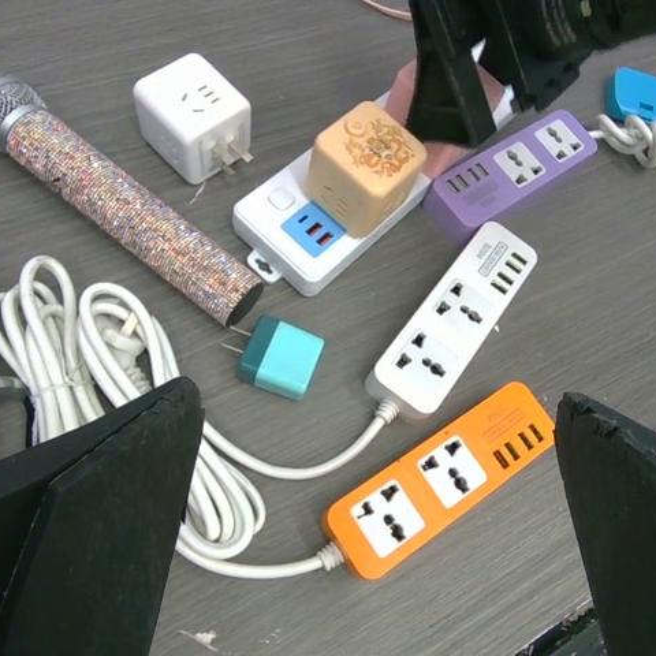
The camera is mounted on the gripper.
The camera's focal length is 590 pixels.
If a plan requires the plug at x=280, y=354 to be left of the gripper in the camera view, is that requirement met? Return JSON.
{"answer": "yes"}
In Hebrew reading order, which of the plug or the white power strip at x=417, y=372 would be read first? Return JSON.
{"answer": "the white power strip"}
